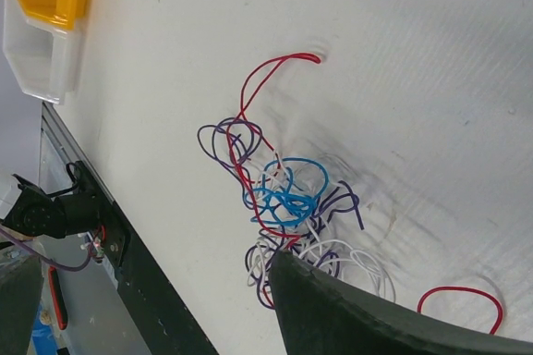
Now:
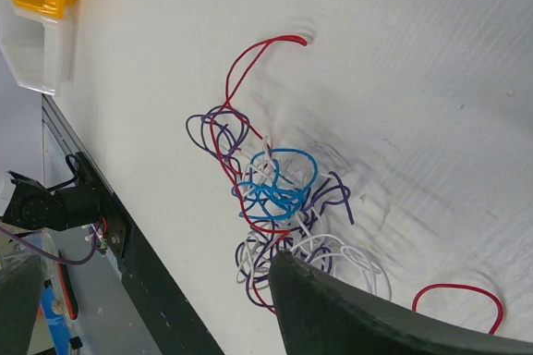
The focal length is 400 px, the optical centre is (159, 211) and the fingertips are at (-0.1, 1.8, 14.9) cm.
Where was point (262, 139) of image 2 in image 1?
[273, 150]
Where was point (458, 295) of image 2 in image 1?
[461, 297]
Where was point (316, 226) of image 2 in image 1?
[323, 233]
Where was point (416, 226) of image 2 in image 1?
[421, 233]
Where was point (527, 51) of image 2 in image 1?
[528, 74]
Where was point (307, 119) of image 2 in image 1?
[317, 132]
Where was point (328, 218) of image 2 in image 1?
[335, 225]
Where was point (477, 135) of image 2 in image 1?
[480, 149]
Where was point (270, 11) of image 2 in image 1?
[284, 31]
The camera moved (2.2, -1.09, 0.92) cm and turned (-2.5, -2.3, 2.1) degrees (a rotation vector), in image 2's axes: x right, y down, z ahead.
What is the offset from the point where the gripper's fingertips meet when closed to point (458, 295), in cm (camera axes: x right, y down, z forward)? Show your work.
In image 1: (461, 297)
Lens distortion: small
Corrected for the turn = (461, 297) rotated by (2.5, 2.3, -2.1) degrees = (487, 270)
Shift in x = 487 - 458 = 29 px
Pixels from centre = 487 - 159 = 328 px
Depth = (focal length * move right - pixels from centre * move ahead) / shift = (400 * 2.2 - 328 * 0.92) / 29 = (880 - 301.76) / 29 = 578.24 / 29 = 19.9 cm
Right of the camera ≈ 15.1 cm
Down from the camera ≈ 4.2 cm
Offset = (right, down, depth) - fingertips = (15.1, 4.2, 19.9) - (-0.1, 1.8, 14.9) = (15.2, 2.4, 5.0) cm
Between the fingers? no
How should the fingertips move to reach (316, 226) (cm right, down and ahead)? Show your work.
In image 1: (323, 233)
Lens distortion: small
Corrected for the turn = (323, 233) rotated by (2.5, 2.3, -2.1) degrees = (342, 209)
Shift in x = 342 - 316 = 26 px
Pixels from centre = 342 - 159 = 183 px
Depth = (focal length * move right - pixels from centre * move ahead) / shift = (400 * 2.2 - 183 * 0.92) / 26 = (880 - 168.36) / 26 = 711.64 / 26 = 27.4 cm
Right of the camera = (x - centre x) * depth / focal length = (316 - 159) * 27.4 / 400 = 10.8 cm
Down from the camera = (y - centre y) * depth / focal length = (226 - 211) * 27.4 / 400 = 1.0 cm
Offset = (right, down, depth) - fingertips = (10.8, 1.0, 27.4) - (-0.1, 1.8, 14.9) = (10.9, -0.8, 12.5) cm
Between the fingers? no
